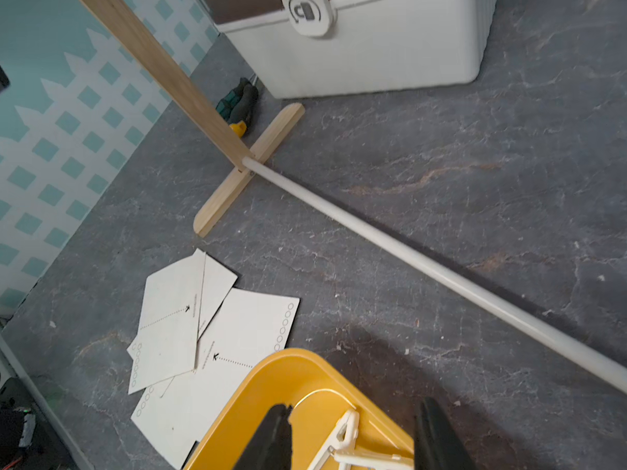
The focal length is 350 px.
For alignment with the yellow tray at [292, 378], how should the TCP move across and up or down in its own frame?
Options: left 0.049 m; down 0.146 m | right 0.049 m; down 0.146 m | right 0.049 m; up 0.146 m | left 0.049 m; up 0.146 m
left 0.049 m; down 0.146 m
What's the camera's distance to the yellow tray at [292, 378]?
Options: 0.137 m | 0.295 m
0.295 m
